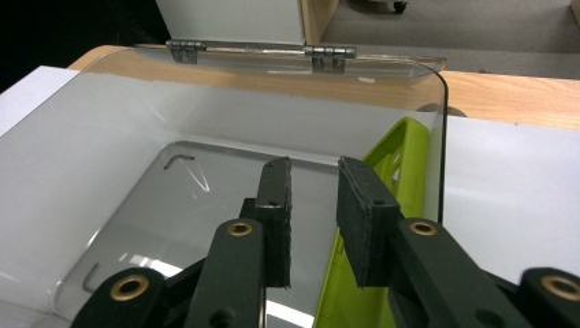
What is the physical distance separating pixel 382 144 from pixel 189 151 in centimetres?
17.8

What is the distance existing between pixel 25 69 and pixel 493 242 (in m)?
1.493

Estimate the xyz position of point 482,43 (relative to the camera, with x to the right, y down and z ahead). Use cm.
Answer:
(88.7, -55.5, 135.7)

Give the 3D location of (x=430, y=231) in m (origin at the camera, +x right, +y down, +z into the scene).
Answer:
(0.034, 0.016, 0.071)

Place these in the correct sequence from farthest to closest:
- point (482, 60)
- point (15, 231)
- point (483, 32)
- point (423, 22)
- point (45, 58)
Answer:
point (423, 22) > point (483, 32) > point (482, 60) > point (45, 58) > point (15, 231)

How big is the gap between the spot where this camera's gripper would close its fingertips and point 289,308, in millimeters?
106

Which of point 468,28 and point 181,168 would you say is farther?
point 468,28

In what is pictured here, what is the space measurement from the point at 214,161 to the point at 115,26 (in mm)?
1355

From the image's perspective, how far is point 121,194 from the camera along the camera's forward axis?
0.252 metres

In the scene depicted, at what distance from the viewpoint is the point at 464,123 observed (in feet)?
0.827

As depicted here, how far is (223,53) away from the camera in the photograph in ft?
0.652

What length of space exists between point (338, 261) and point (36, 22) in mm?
1437

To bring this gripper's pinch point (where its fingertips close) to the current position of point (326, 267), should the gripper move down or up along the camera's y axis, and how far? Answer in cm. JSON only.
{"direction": "down", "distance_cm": 6.1}

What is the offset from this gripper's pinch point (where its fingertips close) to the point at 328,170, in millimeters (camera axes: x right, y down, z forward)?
(23, -1, 129)

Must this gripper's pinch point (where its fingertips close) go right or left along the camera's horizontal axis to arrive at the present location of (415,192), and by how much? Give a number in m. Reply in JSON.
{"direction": "right", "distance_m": 0.048}

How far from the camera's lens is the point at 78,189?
0.704 feet

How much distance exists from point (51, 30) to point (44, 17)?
48 millimetres

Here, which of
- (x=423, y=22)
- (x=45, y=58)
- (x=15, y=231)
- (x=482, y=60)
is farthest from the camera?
(x=423, y=22)

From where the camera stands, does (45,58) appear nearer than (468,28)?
Yes

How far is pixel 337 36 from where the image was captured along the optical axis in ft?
5.120

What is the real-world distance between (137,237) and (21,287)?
72 mm

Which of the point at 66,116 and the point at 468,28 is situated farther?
the point at 468,28

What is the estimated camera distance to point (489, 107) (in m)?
0.287

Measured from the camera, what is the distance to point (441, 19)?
5.011 ft

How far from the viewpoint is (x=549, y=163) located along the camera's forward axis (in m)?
0.217

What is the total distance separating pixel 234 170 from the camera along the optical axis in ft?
0.844

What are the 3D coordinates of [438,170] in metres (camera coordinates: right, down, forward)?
(0.059, 0.003, 0.116)
